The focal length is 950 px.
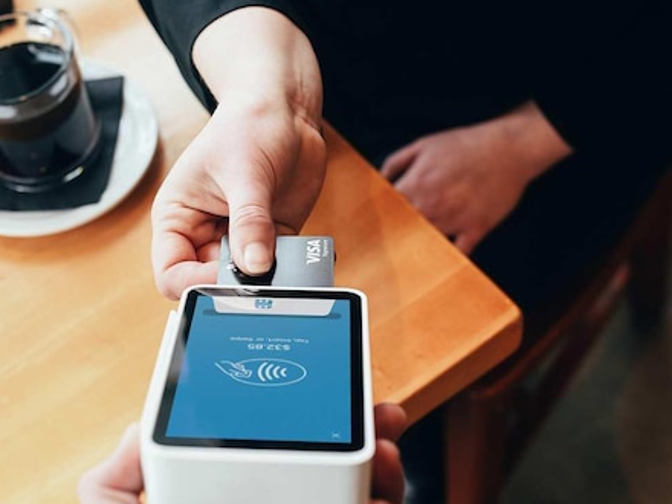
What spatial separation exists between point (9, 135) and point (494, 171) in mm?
438

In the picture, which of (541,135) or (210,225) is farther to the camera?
(541,135)

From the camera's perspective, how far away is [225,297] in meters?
0.50

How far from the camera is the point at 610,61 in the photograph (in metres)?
0.86

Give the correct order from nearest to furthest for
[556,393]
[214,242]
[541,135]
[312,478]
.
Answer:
[312,478], [214,242], [541,135], [556,393]

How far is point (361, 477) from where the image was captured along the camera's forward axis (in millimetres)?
446

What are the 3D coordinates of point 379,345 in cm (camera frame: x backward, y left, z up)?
(-62, -3, -6)

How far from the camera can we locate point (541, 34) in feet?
2.84

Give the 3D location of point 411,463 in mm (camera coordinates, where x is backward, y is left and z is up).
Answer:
(-1095, -85, -241)

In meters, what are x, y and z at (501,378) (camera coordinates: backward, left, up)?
(-0.87, -0.15, -0.11)

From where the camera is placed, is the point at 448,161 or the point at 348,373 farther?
the point at 448,161

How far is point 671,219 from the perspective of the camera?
3.90 feet

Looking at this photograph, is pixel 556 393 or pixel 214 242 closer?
pixel 214 242

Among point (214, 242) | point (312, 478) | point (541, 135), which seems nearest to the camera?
point (312, 478)

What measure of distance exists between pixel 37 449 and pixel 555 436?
0.89 meters

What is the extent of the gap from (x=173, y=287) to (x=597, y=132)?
18.1 inches

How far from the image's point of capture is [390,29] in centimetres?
86

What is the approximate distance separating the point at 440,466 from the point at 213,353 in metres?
0.71

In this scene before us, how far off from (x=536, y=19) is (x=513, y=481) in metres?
0.67

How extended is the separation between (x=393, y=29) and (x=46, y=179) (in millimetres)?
347

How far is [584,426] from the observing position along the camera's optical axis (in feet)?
4.37

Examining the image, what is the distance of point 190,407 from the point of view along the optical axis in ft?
1.49

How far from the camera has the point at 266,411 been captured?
1.49 feet
